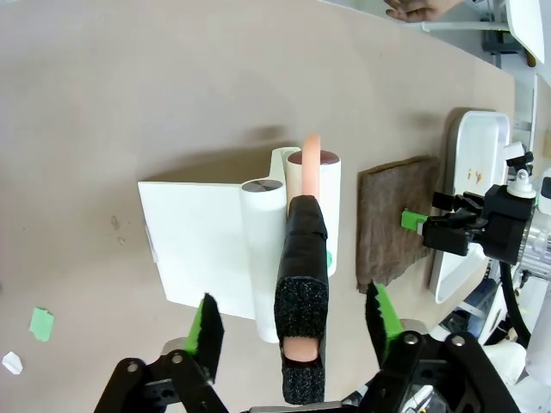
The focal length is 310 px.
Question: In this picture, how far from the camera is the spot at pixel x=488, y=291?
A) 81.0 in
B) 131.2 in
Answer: A)

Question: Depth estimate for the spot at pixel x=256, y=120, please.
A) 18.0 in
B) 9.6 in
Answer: B)

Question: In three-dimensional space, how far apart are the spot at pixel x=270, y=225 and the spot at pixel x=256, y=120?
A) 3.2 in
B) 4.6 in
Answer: B)

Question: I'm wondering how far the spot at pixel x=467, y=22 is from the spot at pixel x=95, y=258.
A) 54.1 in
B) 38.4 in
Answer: A)

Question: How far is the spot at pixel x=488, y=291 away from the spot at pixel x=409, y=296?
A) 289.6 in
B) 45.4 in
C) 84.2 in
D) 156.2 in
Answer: C)

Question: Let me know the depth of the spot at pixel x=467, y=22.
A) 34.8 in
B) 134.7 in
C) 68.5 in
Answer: A)

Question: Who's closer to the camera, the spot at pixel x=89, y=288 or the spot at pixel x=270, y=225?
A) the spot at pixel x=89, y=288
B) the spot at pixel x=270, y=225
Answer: B)

